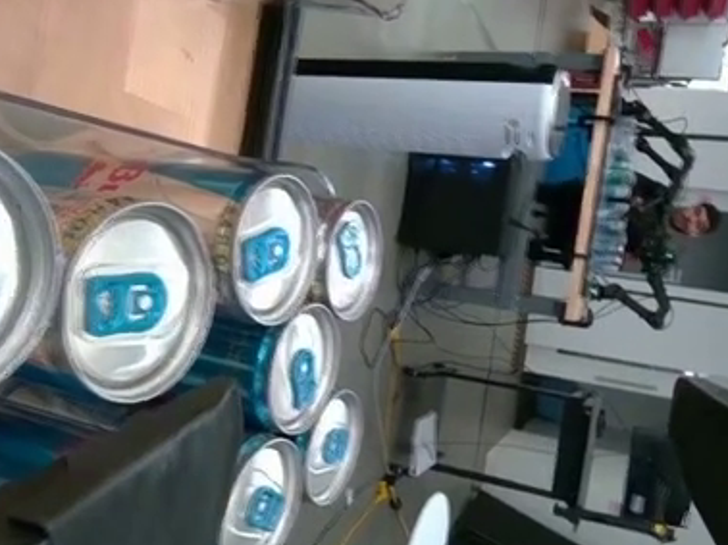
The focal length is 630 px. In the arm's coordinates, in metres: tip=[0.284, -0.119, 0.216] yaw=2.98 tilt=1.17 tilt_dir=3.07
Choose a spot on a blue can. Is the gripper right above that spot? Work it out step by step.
Blue can: pixel (280, 361)
Spot straight below the gripper: (81, 337)
Error right in the picture ≈ 0.084 m
Error up in the picture ≈ -0.037 m
Picture right, in the arm's axes = (cos(yaw), sin(yaw)) = (cos(2.98), sin(2.98)) = (-0.987, 0.161)
Picture up, in the arm's axes = (-sin(yaw), cos(yaw)) = (-0.161, -0.987)
Move = error right · picture right + error up · picture up = 0.084 · (-0.987, 0.161) + (-0.037) · (-0.161, -0.987) = (-0.077, 0.050) m
Goal = tip + move = (0.284, -0.119) + (-0.077, 0.050) = (0.207, -0.069) m
Length of the move = √((-0.077)² + 0.050²) = 0.092 m
Lined up (within 0.02 m)? 0.092 ≥ 0.02, so no
